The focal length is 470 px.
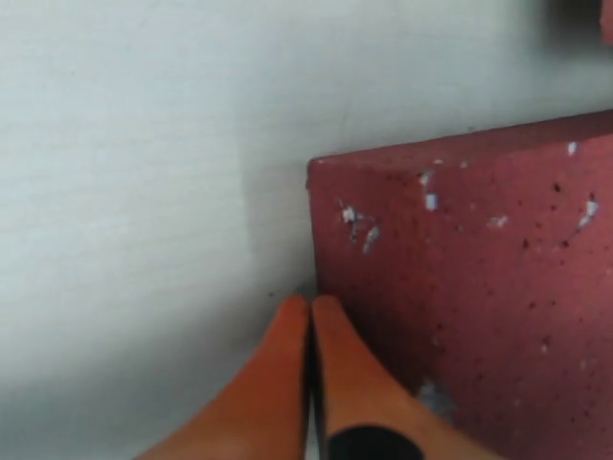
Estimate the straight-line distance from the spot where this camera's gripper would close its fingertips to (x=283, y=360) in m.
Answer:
0.04

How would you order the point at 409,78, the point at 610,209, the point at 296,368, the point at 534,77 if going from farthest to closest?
the point at 534,77, the point at 409,78, the point at 610,209, the point at 296,368

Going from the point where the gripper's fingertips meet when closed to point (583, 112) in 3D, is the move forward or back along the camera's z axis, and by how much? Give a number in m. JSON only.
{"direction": "forward", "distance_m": 0.061}

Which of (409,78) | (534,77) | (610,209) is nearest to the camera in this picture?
(610,209)

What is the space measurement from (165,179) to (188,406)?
0.189 ft

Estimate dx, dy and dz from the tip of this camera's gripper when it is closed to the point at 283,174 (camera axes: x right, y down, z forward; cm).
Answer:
(-0.7, -4.1, 0.5)

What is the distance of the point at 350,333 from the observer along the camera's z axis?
9.5 centimetres

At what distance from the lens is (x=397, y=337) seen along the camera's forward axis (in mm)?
100

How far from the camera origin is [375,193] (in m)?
0.10

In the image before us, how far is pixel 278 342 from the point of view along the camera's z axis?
0.09m

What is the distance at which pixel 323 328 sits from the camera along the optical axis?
9.7cm

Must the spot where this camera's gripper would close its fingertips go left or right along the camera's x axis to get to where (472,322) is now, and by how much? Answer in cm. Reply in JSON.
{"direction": "right", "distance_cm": 3.1}

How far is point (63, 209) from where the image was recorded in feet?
0.33

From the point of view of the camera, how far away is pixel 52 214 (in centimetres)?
10.1

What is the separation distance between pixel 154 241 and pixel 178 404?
0.139 ft

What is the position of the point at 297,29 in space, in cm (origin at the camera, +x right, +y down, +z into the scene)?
(-0.2, -4.6, 12.1)

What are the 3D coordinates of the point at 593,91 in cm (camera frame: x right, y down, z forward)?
(11.0, -4.5, 18.2)

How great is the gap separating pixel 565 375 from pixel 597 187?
0.04 meters

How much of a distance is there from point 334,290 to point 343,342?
32mm

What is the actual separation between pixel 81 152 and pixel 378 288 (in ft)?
0.23

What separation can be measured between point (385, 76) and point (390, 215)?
0.06 m

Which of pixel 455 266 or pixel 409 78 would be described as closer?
pixel 455 266

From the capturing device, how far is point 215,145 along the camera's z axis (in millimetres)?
115

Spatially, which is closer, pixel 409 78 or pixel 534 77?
pixel 409 78

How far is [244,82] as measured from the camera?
0.382 ft

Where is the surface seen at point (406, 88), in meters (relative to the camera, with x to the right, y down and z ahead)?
(0.030, -0.036, 0.140)

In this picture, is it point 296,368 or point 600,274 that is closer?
point 296,368
